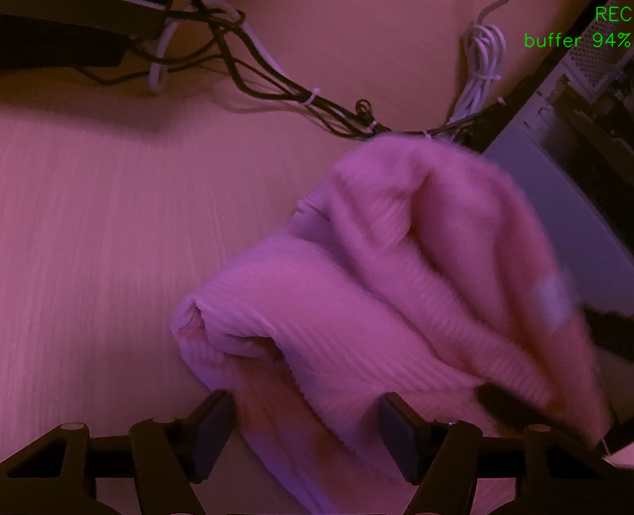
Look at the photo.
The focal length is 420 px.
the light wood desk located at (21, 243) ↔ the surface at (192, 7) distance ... 20.8 cm
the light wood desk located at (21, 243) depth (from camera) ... 15.3 cm
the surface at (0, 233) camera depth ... 15.0 cm
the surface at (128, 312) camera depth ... 16.1 cm
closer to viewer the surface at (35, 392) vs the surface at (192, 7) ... The surface at (35, 392)
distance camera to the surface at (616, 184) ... 32.8 cm
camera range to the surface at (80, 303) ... 15.1 cm
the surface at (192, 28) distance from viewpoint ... 31.6 cm
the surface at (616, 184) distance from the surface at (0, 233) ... 46.9 cm
